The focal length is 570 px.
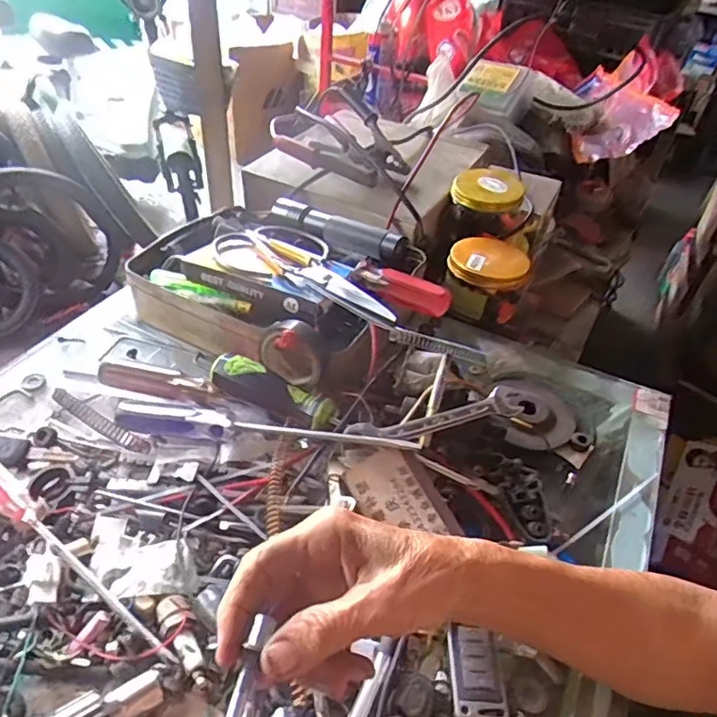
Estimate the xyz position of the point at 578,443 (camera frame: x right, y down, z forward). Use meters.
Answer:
(0.187, 0.072, 0.485)

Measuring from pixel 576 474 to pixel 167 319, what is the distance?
0.39 meters

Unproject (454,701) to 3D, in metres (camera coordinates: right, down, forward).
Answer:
(0.056, 0.198, 0.330)

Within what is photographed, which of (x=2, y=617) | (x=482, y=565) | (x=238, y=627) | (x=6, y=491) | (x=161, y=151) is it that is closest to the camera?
(x=238, y=627)

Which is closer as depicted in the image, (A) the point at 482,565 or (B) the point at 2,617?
(A) the point at 482,565

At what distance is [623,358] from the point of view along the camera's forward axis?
63.16 inches

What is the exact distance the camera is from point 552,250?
94.3 cm

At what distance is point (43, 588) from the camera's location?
0.34m

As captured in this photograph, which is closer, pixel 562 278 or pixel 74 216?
pixel 562 278

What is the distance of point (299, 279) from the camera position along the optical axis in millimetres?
500

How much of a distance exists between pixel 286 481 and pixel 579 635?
0.703ft

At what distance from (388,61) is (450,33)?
19.6 cm

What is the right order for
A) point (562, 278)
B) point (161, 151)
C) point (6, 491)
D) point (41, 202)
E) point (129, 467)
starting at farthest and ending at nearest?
point (161, 151) > point (41, 202) > point (562, 278) > point (129, 467) > point (6, 491)

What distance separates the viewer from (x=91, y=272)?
94.57 inches

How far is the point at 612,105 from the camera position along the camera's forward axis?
3.501 feet

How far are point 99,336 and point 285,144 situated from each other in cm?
31.8

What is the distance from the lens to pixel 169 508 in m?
0.40

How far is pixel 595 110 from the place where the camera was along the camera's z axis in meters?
1.07

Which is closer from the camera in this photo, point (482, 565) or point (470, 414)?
point (482, 565)

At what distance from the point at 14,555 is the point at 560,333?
2.238 ft

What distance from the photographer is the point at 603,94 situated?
108.6 cm

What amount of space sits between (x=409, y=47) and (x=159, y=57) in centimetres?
147.8

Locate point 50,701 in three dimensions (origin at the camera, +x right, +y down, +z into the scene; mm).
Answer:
(-171, 190, 317)
